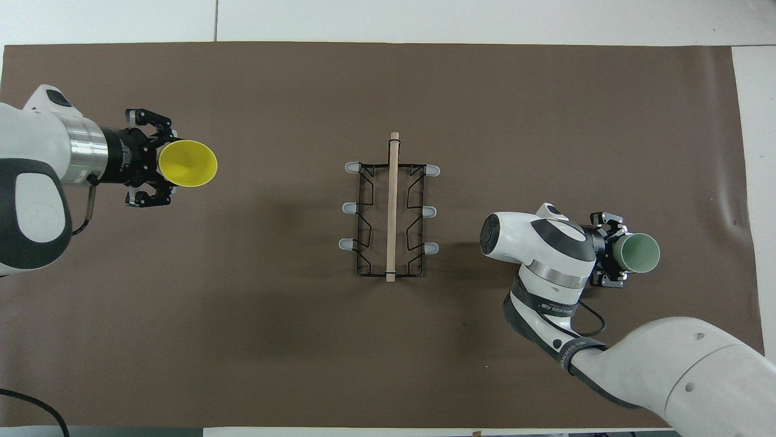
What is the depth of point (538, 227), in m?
0.643
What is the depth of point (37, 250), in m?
0.408
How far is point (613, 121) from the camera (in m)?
0.879
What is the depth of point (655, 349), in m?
0.429
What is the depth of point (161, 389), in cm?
81.2
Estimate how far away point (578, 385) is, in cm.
81.8
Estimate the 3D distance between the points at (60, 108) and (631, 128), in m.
0.982
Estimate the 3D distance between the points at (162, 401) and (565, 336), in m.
0.750
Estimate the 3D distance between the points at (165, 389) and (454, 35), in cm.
94.2
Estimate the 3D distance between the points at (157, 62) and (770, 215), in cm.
132.7
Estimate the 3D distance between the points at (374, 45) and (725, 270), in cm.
86.4
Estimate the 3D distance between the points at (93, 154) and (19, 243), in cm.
13.9
